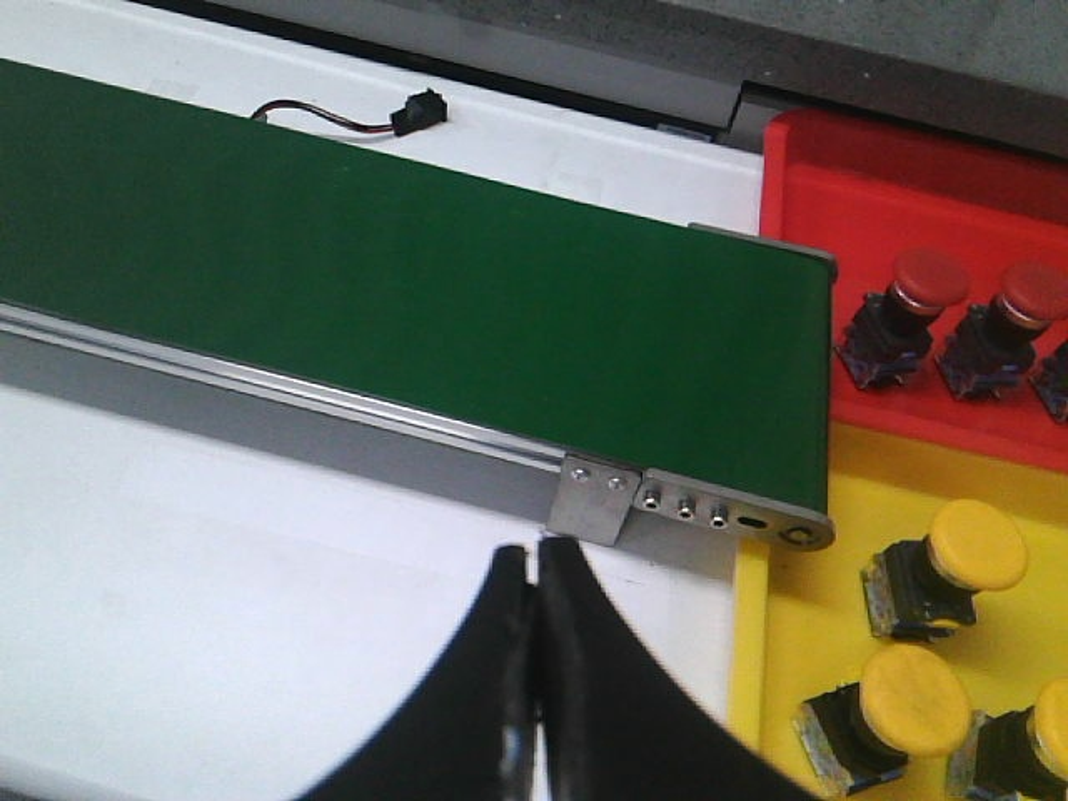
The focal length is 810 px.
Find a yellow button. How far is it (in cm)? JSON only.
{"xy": [913, 700], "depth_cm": 29.1}
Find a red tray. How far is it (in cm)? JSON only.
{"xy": [861, 191], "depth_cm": 56.1}
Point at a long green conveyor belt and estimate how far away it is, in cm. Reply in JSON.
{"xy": [179, 234], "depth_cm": 39.0}
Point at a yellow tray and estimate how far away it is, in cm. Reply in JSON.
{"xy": [803, 638], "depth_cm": 37.7}
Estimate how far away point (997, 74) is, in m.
0.490
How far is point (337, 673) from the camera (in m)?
0.351
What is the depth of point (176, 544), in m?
0.376
